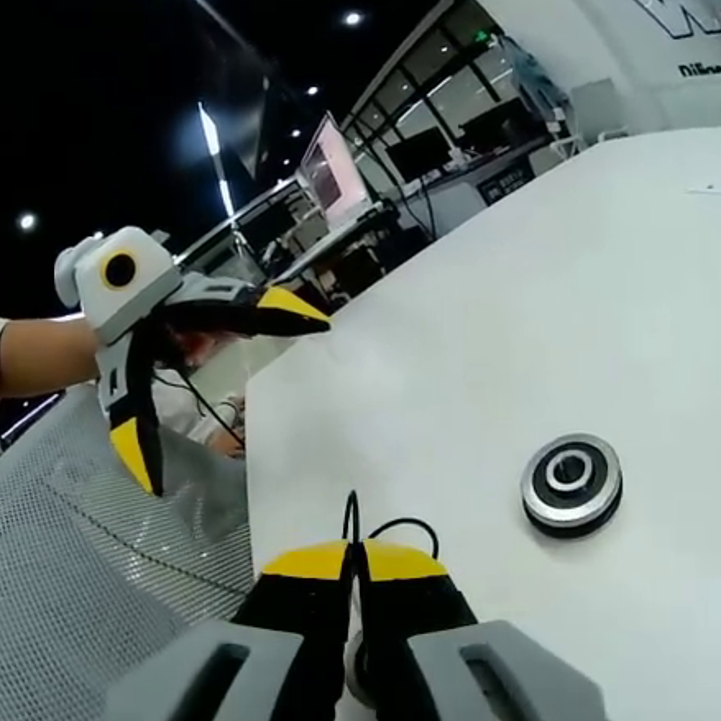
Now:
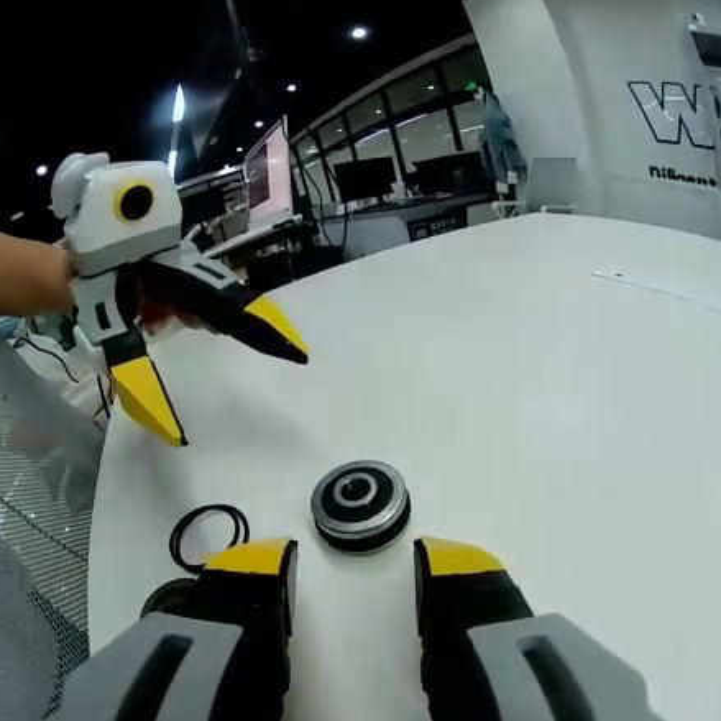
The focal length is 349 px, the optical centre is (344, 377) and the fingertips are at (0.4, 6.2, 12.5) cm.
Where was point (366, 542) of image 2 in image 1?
[587, 524]
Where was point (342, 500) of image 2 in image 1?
[556, 483]
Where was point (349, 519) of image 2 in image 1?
[565, 505]
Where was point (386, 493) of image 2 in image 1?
[601, 471]
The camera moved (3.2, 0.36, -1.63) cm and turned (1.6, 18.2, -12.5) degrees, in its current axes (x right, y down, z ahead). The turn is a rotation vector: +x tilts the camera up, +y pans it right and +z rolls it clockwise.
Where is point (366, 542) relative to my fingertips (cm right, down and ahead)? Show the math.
Same point in image 1: (587, 524)
Lens distortion: too large to triangulate
Depth by eye ≈ 13.4 cm
Right of the camera ≈ 0.9 cm
Down from the camera ≈ 6.9 cm
From the fingertips = (right, down, depth) - fingertips = (0.9, 6.9, 13.4) - (0.4, 6.2, 12.5) = (0.5, 0.7, 0.9) cm
Would the fingertips close on that exact spot? maybe
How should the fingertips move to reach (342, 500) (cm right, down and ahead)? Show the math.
Same point in image 1: (556, 483)
Lens distortion: too large to triangulate
Depth by eye ≈ 14.4 cm
Right of the camera ≈ -0.1 cm
Down from the camera ≈ 5.3 cm
From the fingertips = (right, down, depth) - fingertips = (-0.1, 5.3, 14.4) - (0.4, 6.2, 12.5) = (-0.5, -0.9, 1.9) cm
Would the fingertips close on that exact spot? no
